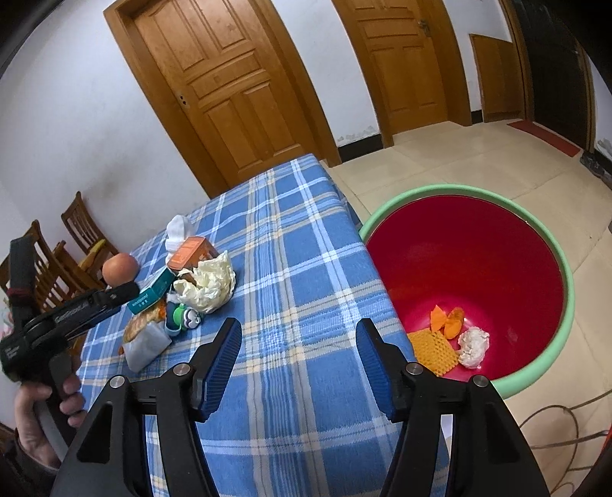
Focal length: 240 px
Of the red basin at column 478, row 260 and the spot at pixel column 465, row 146, which lies nearer to the camera? Tell me briefly.
Pretty sure it's the red basin at column 478, row 260.
distance camera the spot at pixel column 181, row 107
Tell me briefly.
128.3 centimetres.
From the camera's viewpoint, is the spot at pixel column 462, row 124 closer in than the spot at pixel column 238, row 408? Yes or no?
no
How much is the distance from the red basin at column 478, row 260 to the spot at pixel column 280, row 382? Tell me briefly.
Around 31.1 centimetres.
Identify the one closer to the camera: the spot at pixel column 218, row 154 or the spot at pixel column 280, row 382. Tell me briefly.
Going with the spot at pixel column 280, row 382.
How far is it from the spot at pixel column 462, row 124 over to the spot at pixel column 218, row 154? Tell me briefly.
Best guess: 210.7 centimetres.
